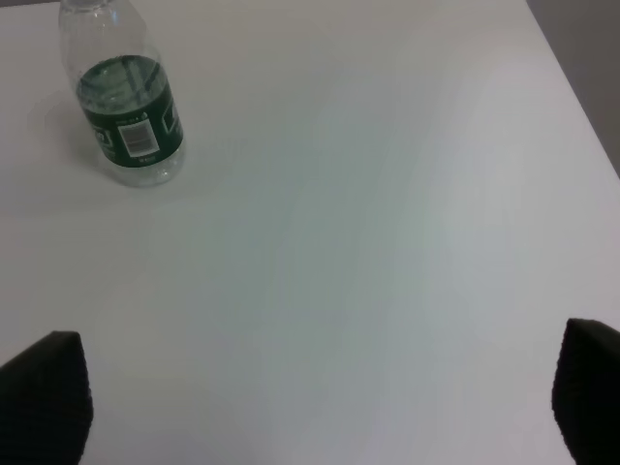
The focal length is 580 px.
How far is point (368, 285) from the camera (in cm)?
38.7
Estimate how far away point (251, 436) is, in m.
0.33
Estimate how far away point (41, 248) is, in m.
0.41
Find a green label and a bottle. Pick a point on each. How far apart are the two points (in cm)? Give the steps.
Green label: pixel (139, 138), depth ≈ 39.3 cm
Bottle: pixel (110, 57), depth ≈ 35.5 cm
Gap in the image plane ≈ 4.2 cm
Depth gap = 39.3 − 35.5 = 3.8 cm
Distance = √(gap in the image plane² + depth gap²) = √(4.2² + 3.8²) = 5.7 cm
